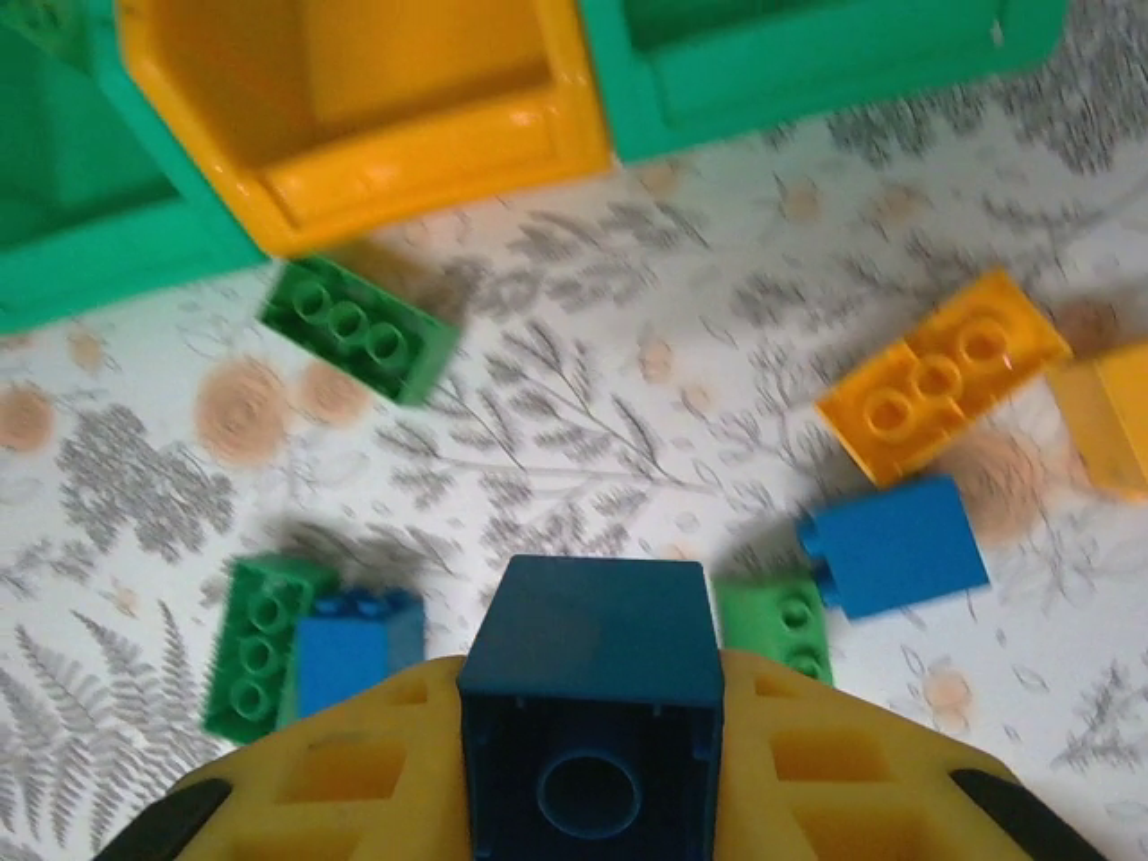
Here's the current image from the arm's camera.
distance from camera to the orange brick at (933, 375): 202 millimetres
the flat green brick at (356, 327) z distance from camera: 242 millimetres
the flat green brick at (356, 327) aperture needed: 31 millimetres
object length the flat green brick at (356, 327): 66 millimetres
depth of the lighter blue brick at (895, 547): 191 millimetres
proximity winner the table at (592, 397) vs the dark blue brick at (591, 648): the dark blue brick
